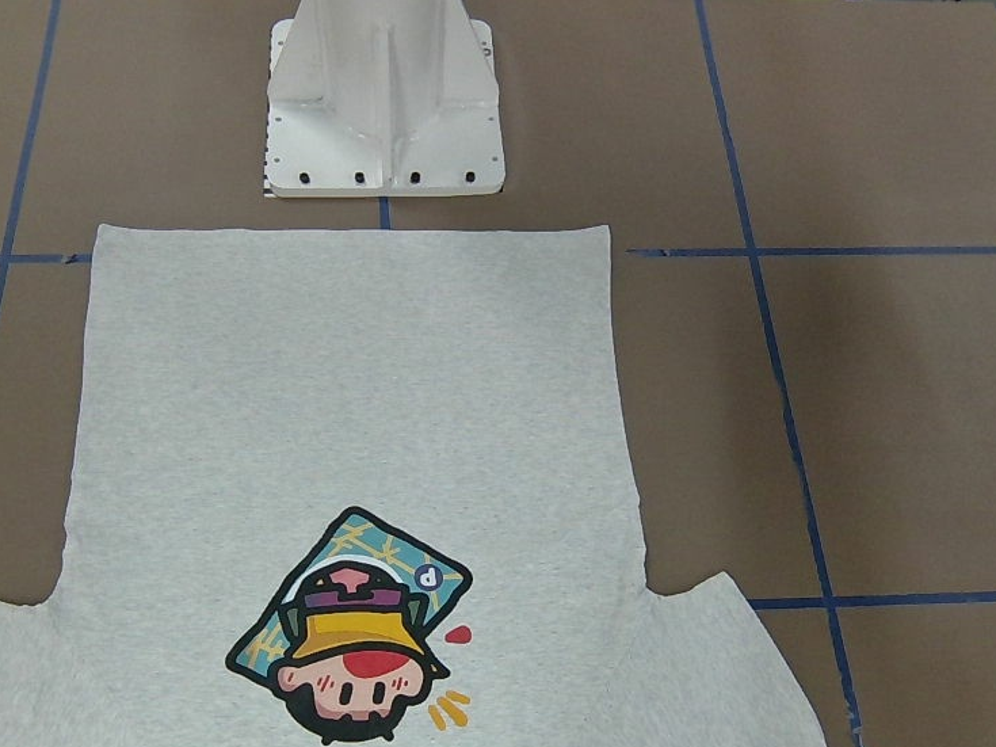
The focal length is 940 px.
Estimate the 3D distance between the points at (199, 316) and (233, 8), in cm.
45.0
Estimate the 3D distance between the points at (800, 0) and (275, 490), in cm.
91.6
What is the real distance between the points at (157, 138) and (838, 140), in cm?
78.7
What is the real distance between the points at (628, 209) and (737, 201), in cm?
12.9
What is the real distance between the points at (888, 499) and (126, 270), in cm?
79.7
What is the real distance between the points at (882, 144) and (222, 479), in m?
0.852
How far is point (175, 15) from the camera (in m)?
1.132
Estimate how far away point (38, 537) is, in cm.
84.6
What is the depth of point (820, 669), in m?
0.831
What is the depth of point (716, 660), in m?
0.824
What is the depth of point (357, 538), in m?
0.854
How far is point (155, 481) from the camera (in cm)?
87.6
